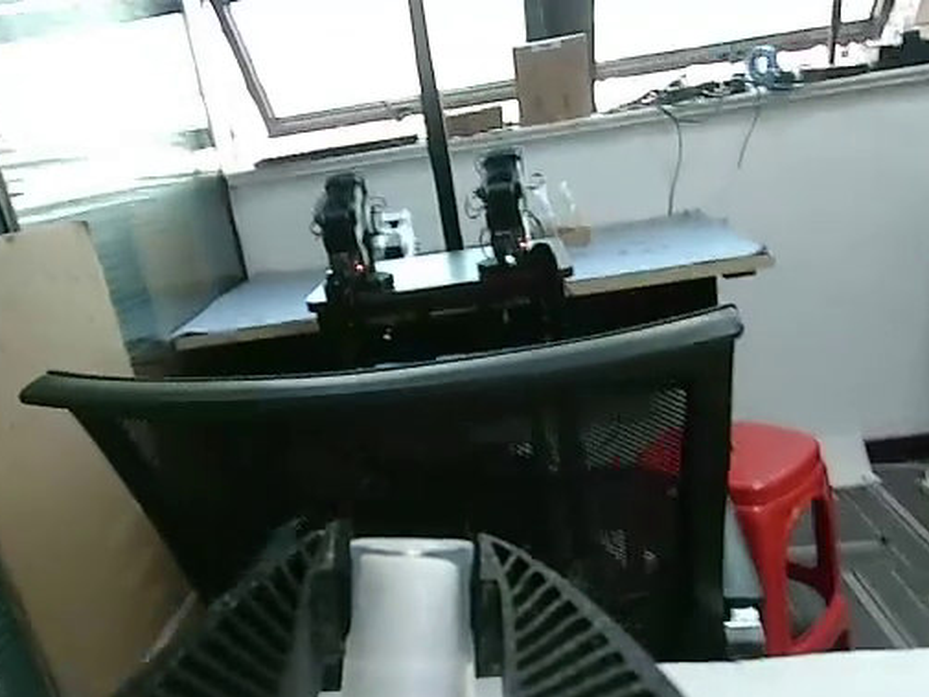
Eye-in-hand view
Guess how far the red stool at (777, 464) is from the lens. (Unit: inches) 57.9 in.
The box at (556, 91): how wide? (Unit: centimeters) 17.5 cm.
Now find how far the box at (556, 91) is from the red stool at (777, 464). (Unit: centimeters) 112.5 cm.
